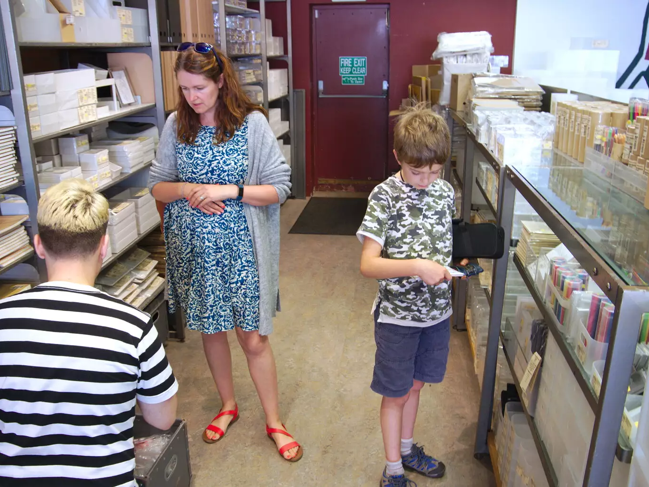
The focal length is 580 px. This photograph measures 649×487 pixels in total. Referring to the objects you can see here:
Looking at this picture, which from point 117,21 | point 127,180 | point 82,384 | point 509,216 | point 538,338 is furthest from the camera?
point 127,180

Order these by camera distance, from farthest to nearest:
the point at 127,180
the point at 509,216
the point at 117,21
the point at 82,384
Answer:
1. the point at 127,180
2. the point at 117,21
3. the point at 509,216
4. the point at 82,384

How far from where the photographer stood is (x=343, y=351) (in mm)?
3397

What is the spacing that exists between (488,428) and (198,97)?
1781mm

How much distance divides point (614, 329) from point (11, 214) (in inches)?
85.7

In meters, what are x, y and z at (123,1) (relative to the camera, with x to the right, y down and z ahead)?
(-1.13, -1.37, 3.26)

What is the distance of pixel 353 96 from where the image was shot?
6.81 m

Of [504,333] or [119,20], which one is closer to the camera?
[504,333]

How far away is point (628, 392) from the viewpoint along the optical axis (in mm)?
1229

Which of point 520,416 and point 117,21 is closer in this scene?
point 520,416

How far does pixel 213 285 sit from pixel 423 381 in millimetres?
890

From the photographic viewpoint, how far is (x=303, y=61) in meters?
6.72

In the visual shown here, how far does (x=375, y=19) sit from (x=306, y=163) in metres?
1.81

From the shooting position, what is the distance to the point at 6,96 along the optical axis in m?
2.12

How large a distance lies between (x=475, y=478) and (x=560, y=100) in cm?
190

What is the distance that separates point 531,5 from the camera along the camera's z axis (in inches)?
224

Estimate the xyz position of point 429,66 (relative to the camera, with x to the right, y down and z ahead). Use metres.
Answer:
(0.99, -1.67, 5.43)

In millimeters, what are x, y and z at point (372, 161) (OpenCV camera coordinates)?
(584, -990, 6982)

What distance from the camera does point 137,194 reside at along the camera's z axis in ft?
11.0

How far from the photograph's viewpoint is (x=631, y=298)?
1.00 m

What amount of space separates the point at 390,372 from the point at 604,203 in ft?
2.86

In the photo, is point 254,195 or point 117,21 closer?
point 254,195

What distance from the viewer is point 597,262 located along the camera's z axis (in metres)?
1.15
